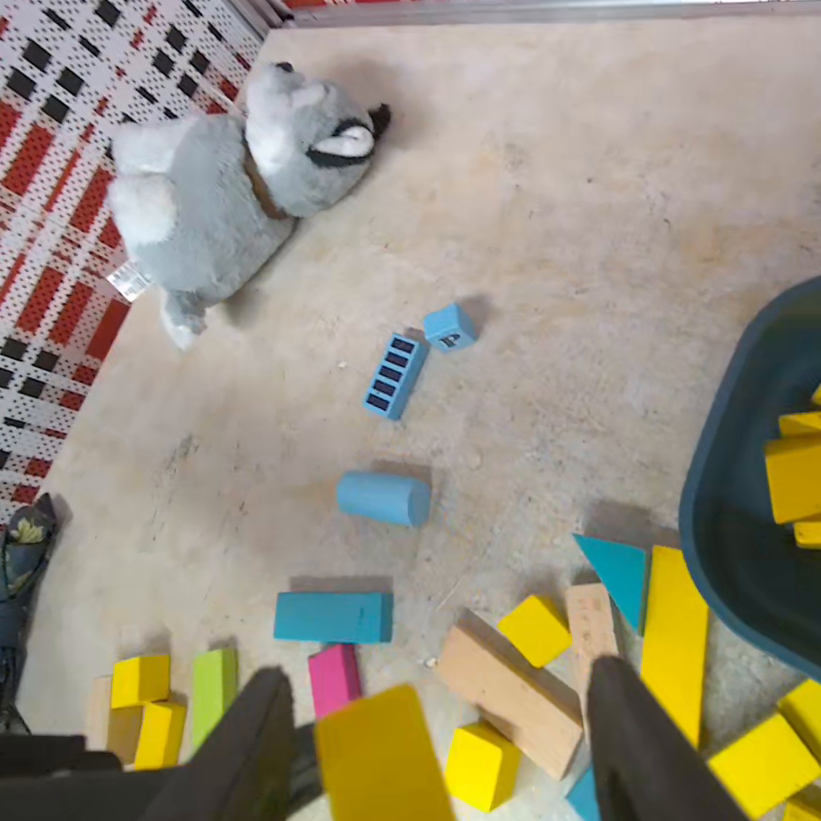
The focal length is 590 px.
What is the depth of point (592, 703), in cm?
9.6
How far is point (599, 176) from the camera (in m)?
0.428
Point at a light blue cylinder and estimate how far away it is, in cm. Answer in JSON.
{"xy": [388, 499], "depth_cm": 39.3}
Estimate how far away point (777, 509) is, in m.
0.276
